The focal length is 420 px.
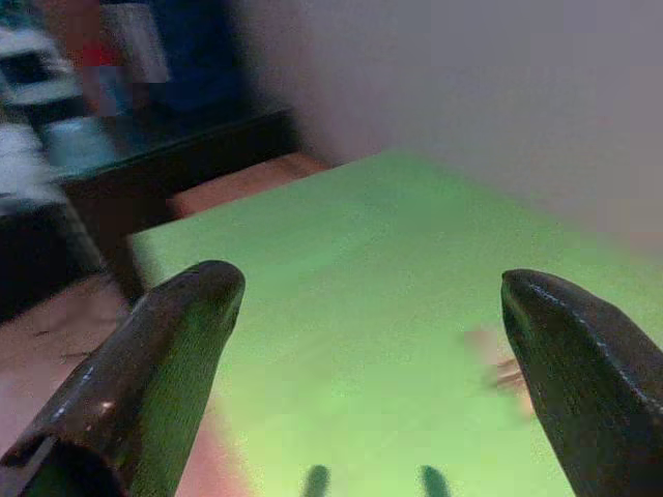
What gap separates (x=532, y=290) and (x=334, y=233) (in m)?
0.43

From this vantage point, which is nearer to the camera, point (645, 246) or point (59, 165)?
point (645, 246)

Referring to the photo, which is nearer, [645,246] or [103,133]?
[645,246]

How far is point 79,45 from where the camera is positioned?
0.94 meters

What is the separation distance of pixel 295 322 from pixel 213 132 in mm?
605

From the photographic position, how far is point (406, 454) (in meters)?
0.29

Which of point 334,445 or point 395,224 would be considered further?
point 395,224

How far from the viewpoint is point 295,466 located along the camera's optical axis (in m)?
0.29

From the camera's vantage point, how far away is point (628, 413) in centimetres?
6.1

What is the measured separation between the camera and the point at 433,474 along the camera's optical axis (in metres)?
0.27

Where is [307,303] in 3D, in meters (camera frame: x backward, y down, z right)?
(-0.415, 0.051, -0.027)

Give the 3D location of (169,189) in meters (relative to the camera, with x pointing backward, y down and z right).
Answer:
(-0.864, -0.129, -0.341)

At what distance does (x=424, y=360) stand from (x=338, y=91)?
59.3 cm

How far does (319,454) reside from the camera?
0.955 ft

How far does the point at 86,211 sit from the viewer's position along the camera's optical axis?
810mm

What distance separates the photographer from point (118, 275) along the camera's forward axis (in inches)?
34.86

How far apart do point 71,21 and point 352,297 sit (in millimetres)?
950

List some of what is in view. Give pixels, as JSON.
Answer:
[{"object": "keys", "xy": [502, 368]}]
